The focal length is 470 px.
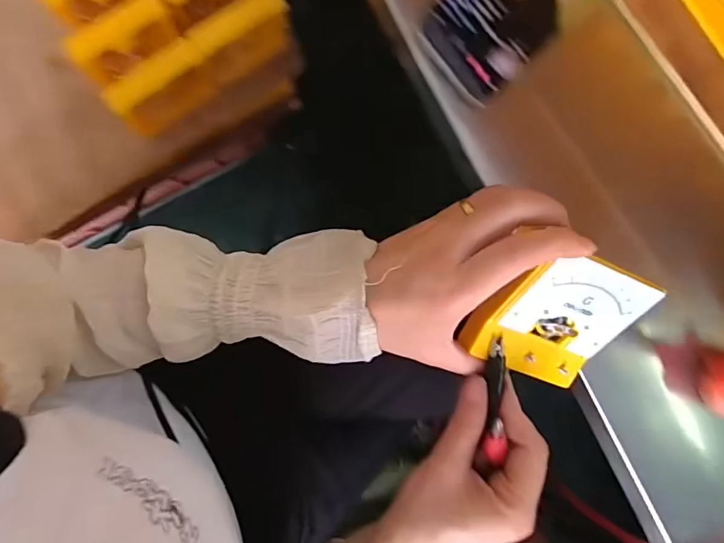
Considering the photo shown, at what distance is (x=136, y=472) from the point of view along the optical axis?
7.82 inches

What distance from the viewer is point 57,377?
10.55 inches

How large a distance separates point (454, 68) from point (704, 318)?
0.335m

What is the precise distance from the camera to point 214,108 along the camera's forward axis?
46.5 centimetres

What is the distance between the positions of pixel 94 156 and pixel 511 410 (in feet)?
1.462

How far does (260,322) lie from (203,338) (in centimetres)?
3.9

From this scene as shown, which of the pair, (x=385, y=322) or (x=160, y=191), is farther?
(x=160, y=191)

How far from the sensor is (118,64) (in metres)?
0.403

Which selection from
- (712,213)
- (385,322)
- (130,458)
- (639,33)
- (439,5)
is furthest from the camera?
(712,213)

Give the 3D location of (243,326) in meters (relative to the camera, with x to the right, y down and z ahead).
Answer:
(-0.074, 0.034, 0.291)

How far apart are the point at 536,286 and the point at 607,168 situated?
23.8 cm

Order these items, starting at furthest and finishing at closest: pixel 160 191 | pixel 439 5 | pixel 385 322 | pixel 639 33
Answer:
1. pixel 160 191
2. pixel 639 33
3. pixel 439 5
4. pixel 385 322

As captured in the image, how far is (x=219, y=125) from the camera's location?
488 mm

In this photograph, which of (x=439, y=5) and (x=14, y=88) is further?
(x=14, y=88)

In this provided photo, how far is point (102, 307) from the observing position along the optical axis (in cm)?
27.6

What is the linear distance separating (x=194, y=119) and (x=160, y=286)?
0.246m

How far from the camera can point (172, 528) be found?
0.631ft

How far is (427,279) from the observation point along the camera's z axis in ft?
0.846

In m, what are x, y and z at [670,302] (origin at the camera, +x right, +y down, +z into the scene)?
(0.299, 0.030, 0.464)

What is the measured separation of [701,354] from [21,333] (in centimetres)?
43.9

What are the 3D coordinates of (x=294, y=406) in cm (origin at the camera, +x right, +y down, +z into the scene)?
(-6.9, 13.7, 47.7)

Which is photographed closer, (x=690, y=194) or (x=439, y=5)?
(x=439, y=5)

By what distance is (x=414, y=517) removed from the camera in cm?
28.5
